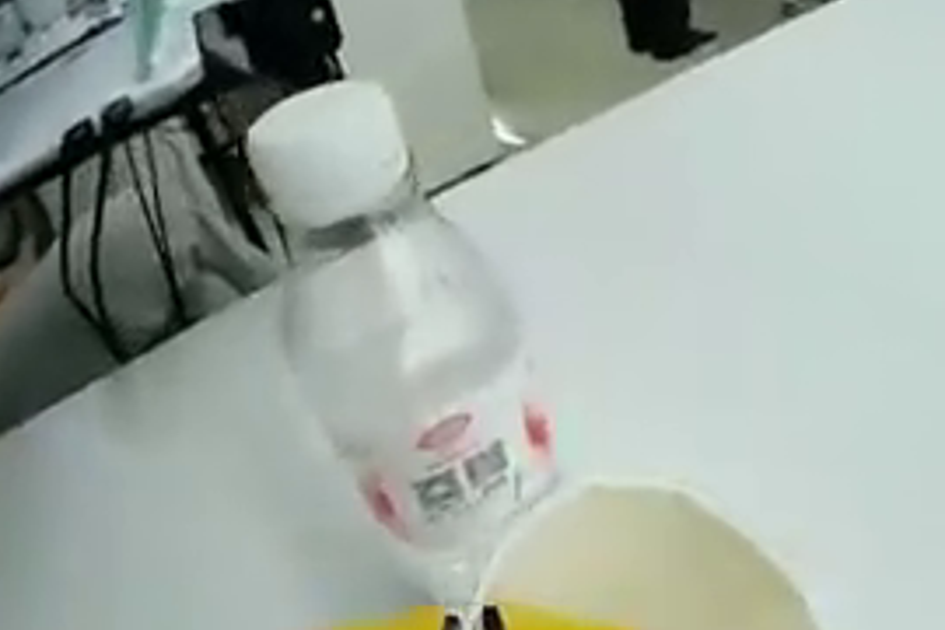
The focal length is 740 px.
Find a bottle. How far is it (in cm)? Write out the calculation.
Position in the image: (404, 348)
Opposite edges: (306, 395), (497, 284)
Size in the image = √((497 - 306)² + (395 - 284)²) = 221 px
True size ≈ 5.1 cm
Depth = focal length · true size / size in the image = 740 · 5.1 / 221 = 17.1 cm
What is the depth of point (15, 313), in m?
0.796
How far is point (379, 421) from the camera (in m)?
0.160
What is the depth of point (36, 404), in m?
0.748
